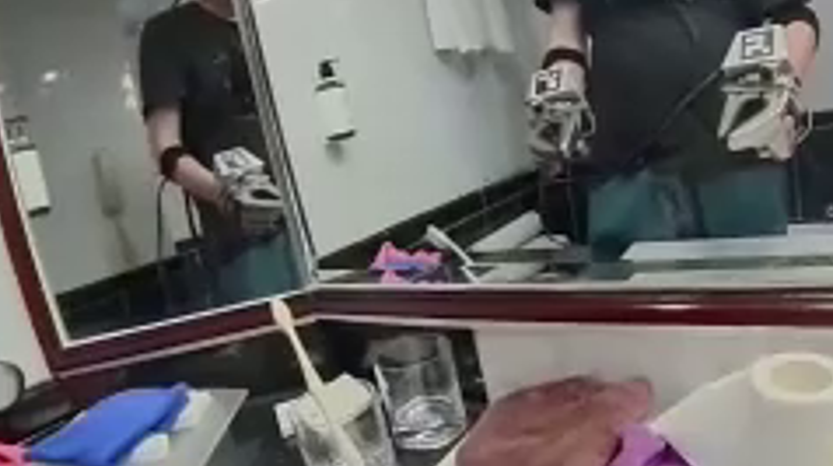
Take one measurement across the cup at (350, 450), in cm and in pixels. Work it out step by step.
Real size ≈ 7.0 cm
Endpoints: (307, 462), (388, 440)
Size in the image = sqrt((388 - 307)^2 + (462 - 440)^2) = 84 px
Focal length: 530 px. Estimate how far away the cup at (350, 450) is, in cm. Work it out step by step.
Depth = focal length * real size / size in the image = 530 * 7.0 / 84 = 44.2 cm
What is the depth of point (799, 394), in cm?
27.2
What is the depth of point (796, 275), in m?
0.355
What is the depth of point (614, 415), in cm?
38.6
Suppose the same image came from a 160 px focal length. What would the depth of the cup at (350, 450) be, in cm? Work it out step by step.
Depth = focal length * real size / size in the image = 160 * 7.0 / 84 = 13.3 cm
